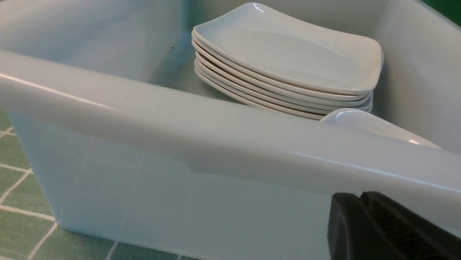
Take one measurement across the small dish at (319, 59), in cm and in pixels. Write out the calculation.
Physical span ~ 24.0 cm
Edges: (206, 22), (378, 76)
Span in pixels = sqrt((378 - 206)**2 + (76 - 22)**2) = 180 px
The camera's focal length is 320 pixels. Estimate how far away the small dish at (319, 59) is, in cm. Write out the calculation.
Depth = focal length * physical span / span in pixels = 320 * 24.0 / 180 = 42.7 cm
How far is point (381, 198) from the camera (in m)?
0.109
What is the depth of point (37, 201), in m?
0.262
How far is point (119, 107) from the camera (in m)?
0.134
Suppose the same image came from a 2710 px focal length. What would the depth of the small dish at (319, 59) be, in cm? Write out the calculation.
Depth = focal length * physical span / span in pixels = 2710 * 24.0 / 180 = 361.3 cm
